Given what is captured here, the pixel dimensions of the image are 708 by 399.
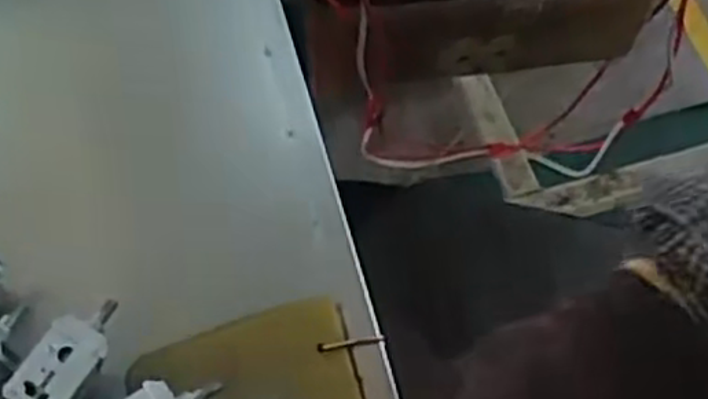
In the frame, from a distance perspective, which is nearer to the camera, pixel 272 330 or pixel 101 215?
pixel 272 330

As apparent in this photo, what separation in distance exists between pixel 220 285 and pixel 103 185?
128 mm

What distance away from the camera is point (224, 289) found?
2.442 ft

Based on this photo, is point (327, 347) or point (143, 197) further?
point (143, 197)

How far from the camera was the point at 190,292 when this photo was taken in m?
0.733

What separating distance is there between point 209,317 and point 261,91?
198 millimetres

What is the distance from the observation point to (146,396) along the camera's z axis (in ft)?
1.138

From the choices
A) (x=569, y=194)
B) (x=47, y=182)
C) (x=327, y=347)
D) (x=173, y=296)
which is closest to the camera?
(x=327, y=347)

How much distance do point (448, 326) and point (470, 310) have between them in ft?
0.058

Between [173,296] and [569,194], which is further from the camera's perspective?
[569,194]

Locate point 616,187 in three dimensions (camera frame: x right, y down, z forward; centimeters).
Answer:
(34.3, -1.5, 120.0)

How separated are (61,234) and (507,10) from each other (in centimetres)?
37.0

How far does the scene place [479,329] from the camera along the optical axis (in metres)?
0.590

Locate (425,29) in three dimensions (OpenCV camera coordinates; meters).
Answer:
(0.054, -0.127, 0.699)

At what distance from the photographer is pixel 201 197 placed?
710mm

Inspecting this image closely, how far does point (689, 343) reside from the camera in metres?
0.362

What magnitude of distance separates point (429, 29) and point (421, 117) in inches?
24.60

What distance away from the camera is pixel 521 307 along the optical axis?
0.588 m

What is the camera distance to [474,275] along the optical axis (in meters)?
0.597

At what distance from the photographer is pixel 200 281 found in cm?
73.3

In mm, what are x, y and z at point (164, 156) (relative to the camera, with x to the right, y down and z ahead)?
(-139, -31, 681)

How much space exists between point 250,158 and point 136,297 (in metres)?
0.142

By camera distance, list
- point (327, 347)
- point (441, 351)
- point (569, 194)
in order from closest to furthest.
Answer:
point (327, 347)
point (441, 351)
point (569, 194)
